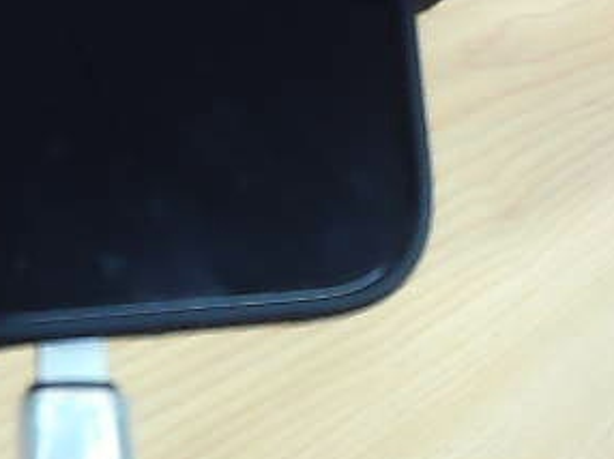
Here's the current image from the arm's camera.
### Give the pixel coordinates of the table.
(x=458, y=434)

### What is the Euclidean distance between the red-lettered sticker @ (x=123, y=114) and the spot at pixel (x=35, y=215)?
I can't tell, because I don't see any red-lettered sticker.

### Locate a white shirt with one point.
I can't spot any white shirt.

